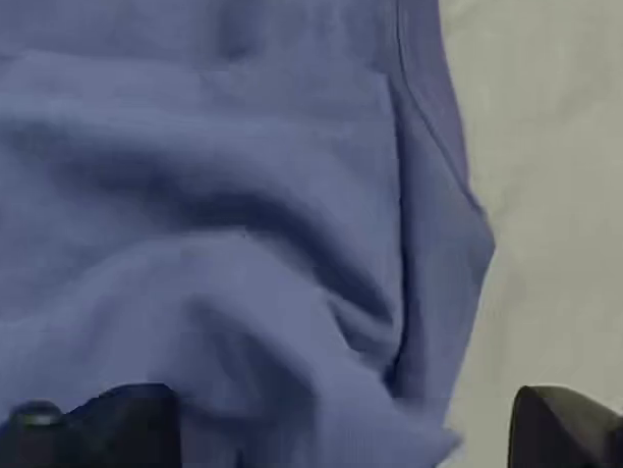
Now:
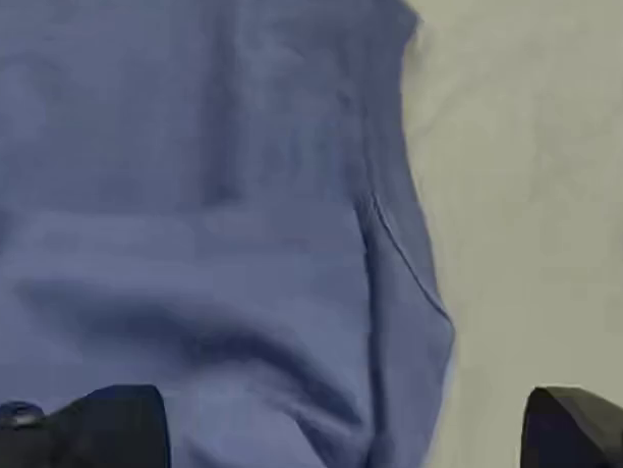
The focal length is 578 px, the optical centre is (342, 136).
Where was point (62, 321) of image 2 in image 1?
[39, 169]
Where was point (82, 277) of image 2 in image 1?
[69, 120]
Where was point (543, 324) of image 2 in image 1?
[575, 240]
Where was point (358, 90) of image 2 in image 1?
out of view
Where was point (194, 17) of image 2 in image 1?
out of view
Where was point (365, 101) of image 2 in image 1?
out of view
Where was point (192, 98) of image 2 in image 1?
out of view
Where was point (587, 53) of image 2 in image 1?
out of view
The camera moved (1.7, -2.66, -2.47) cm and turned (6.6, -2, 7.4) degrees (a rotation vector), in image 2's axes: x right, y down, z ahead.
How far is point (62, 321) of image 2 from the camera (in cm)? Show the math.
Match in image 1: (39, 169)
Lens distortion: too large to triangulate
Depth by eye ≈ 19.0 cm
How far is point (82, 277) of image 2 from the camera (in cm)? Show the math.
Match in image 1: (69, 120)
Lens distortion: too large to triangulate
Depth by eye ≈ 19.6 cm
